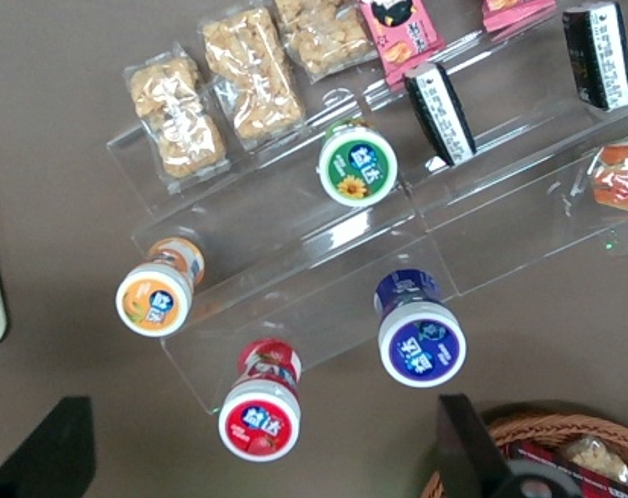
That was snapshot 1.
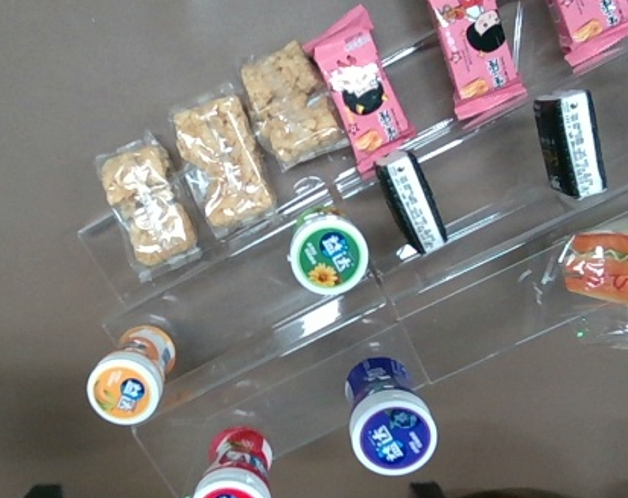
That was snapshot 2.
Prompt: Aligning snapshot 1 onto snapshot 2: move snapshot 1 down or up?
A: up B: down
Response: B

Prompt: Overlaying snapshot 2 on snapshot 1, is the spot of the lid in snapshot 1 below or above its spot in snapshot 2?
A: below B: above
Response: B

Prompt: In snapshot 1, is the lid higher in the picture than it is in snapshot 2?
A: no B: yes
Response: B

